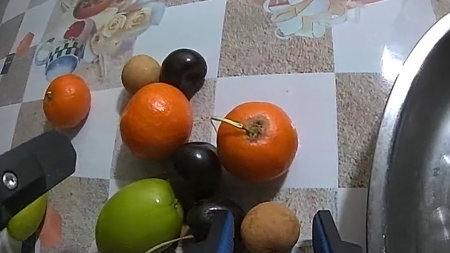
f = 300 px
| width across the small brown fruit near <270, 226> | 2.6 centimeters. |
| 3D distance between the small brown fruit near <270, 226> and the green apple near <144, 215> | 5.6 centimeters. |
